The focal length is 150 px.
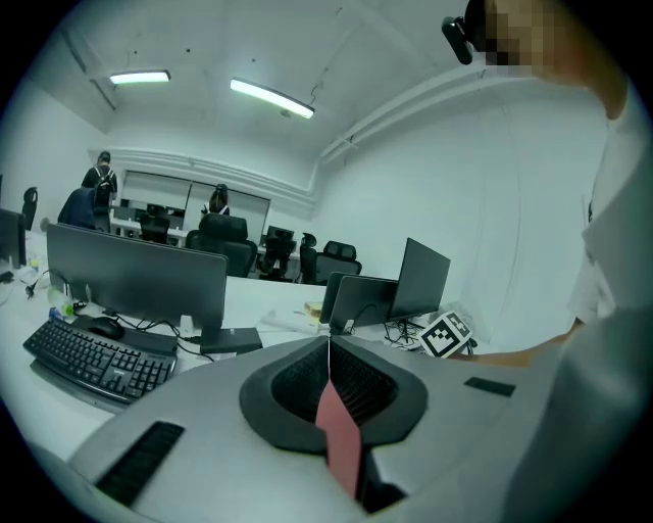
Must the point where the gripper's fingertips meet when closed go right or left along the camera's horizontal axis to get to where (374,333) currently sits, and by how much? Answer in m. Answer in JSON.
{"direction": "right", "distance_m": 0.218}

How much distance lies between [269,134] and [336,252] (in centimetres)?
301.7

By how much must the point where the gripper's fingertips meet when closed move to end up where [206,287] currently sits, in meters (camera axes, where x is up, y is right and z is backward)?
(-0.024, -0.358, -0.265)

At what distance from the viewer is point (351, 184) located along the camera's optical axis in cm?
248.7

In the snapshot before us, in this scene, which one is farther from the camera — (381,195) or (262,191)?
(262,191)

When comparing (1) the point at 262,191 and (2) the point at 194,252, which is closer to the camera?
(2) the point at 194,252

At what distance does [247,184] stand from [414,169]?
3.04 m

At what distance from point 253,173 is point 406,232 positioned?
8.716 ft

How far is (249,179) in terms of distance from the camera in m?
2.56

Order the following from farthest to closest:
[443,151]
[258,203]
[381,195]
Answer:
[258,203]
[381,195]
[443,151]

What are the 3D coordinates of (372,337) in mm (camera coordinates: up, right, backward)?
(-348, 205, -641)

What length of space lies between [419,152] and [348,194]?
4.309 ft

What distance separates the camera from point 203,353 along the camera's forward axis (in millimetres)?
310

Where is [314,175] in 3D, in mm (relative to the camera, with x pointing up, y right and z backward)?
(1735, -262, -2876)

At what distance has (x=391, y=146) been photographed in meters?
1.79

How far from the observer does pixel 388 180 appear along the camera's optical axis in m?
1.80

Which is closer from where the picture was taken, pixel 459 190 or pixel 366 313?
pixel 366 313

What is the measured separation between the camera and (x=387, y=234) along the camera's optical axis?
1.72 m

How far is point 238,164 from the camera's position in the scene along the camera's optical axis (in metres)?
2.49

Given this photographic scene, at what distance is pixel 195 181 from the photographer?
7.993 ft

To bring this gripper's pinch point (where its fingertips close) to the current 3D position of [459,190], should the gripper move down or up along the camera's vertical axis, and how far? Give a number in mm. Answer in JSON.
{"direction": "up", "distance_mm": 670}

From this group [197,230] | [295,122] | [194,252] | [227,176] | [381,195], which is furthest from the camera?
[227,176]

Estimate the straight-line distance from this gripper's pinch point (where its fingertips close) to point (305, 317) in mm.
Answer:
582

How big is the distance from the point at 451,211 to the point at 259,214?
11.225 ft

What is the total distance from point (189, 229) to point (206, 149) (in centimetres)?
165.2

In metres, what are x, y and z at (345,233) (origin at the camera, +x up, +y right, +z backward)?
(0.436, 0.281, -2.413)

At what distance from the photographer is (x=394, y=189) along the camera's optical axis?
1697 millimetres
